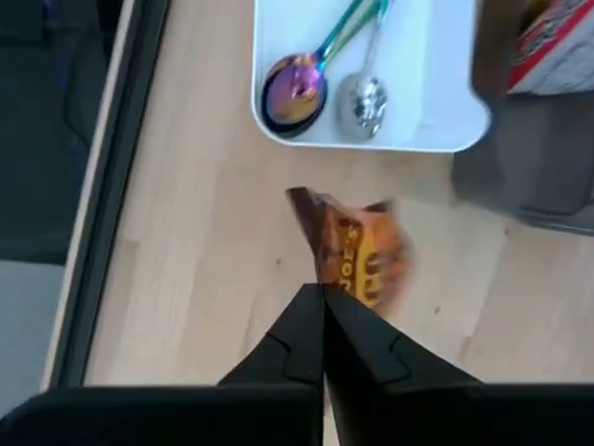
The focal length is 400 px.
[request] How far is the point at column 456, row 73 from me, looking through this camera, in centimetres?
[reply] 27.7 centimetres
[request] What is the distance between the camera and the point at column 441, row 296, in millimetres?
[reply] 345 millimetres
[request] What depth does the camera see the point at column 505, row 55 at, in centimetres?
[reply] 31.8 centimetres
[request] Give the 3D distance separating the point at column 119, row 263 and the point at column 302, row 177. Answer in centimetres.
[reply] 15.2 centimetres
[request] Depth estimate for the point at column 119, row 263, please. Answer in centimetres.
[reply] 29.4 centimetres
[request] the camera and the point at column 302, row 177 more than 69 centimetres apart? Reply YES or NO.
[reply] NO
